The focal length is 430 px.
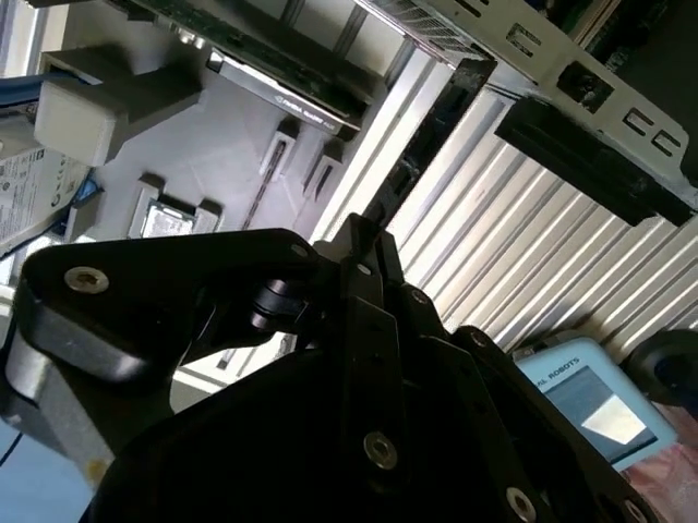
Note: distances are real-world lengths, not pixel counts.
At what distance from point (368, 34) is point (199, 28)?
115mm

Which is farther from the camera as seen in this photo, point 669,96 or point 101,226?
point 101,226

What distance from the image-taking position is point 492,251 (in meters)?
0.369

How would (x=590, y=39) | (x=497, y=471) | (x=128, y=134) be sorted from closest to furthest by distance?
(x=497, y=471) → (x=128, y=134) → (x=590, y=39)

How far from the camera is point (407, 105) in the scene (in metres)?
0.309

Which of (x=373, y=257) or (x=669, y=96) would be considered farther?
(x=669, y=96)

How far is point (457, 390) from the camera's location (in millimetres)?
83

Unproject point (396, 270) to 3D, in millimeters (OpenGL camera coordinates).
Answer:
(15, -3, -137)

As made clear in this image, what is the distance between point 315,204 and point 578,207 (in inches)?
8.41

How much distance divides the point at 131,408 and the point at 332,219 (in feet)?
0.956

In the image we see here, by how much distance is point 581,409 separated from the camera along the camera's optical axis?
421 mm

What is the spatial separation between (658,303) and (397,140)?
297mm

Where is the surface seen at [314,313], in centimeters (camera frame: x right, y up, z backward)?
(-0.8, -1.3, -10.9)

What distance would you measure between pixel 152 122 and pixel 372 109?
0.495 feet

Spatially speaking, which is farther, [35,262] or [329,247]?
[329,247]

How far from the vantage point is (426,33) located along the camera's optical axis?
201 millimetres

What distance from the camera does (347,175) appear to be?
33.3 cm

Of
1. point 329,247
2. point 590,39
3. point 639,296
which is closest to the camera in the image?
point 329,247

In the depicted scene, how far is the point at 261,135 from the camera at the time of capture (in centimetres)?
31.2

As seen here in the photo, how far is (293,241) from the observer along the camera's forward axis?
4.46 inches

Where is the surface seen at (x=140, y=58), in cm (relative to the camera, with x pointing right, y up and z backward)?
(-13.8, 13.5, -28.4)

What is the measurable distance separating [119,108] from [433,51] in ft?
0.594

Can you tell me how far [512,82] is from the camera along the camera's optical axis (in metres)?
0.175
